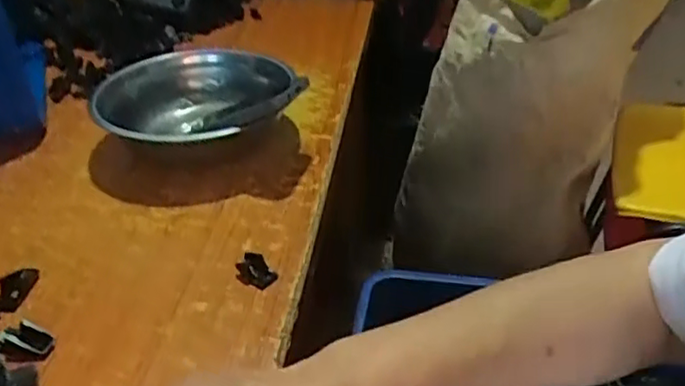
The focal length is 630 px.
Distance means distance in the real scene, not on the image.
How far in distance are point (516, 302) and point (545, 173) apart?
0.763 metres

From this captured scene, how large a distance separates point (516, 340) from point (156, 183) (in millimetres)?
370

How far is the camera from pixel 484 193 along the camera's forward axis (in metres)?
1.118

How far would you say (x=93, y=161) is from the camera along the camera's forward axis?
63.6 centimetres

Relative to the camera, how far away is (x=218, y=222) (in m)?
0.541

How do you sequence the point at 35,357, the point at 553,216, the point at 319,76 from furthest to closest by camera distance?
the point at 553,216 > the point at 319,76 > the point at 35,357

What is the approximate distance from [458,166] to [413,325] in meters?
0.687

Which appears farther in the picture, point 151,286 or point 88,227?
point 88,227

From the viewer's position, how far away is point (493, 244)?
1.242m

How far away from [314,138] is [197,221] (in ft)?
0.531

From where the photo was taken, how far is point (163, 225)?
1.771 feet

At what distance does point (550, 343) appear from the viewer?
1.198 ft

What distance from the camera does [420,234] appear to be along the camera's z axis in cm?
118.2

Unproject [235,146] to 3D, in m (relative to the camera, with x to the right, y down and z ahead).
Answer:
(-0.098, -0.043, 0.583)

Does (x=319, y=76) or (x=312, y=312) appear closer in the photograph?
(x=319, y=76)

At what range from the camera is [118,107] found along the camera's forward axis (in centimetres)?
60.4

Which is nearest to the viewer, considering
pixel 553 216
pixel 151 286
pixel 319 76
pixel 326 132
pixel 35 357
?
pixel 35 357

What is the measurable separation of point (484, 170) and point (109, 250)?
2.284 ft

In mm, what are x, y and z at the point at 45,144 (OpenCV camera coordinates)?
(-315, -52, 674)

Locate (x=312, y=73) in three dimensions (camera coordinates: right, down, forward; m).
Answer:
(-0.038, -0.154, 0.817)

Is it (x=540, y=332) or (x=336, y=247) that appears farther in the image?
(x=336, y=247)

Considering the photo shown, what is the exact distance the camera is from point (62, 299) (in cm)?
47.5

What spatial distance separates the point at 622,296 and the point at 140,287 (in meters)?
0.337
